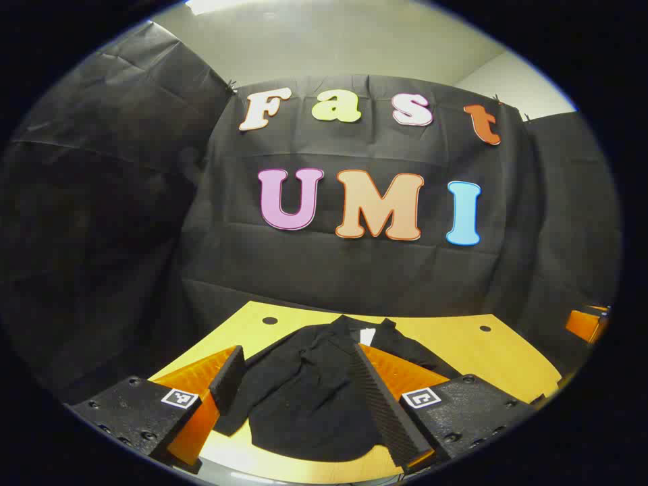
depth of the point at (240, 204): 89.5 cm
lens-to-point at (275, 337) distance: 51.5 cm
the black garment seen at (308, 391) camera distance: 31.6 cm
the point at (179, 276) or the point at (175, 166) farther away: the point at (179, 276)
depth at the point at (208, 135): 85.4 cm
